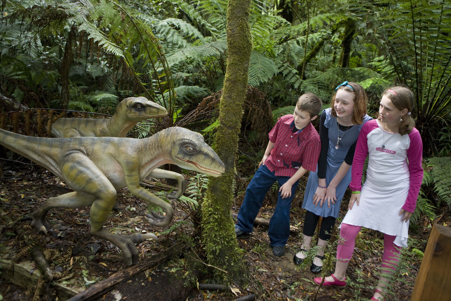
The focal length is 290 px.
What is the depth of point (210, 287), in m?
2.463
